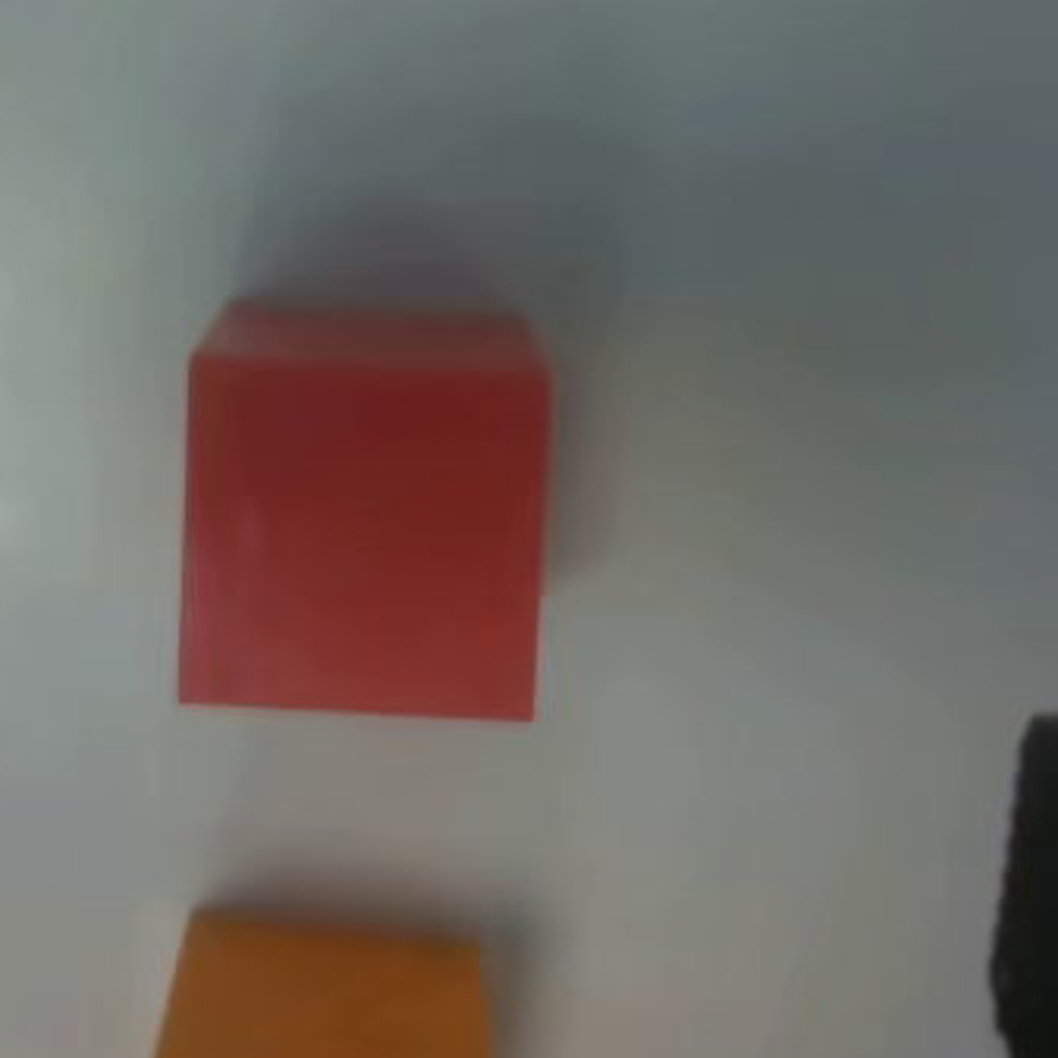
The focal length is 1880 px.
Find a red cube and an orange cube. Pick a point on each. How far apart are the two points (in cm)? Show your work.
Red cube: pixel (365, 447), depth ≈ 20.3 cm
Orange cube: pixel (284, 1012), depth ≈ 23.5 cm
Gap across the image ≈ 7.2 cm
Depth gap = 23.5 − 20.3 = 3.2 cm
Total distance = √(gap across the image² + depth gap²) = √(7.2² + 3.2²) = 7.9 cm
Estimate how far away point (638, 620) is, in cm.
24.7
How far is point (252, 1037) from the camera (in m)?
0.23
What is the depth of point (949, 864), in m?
0.25
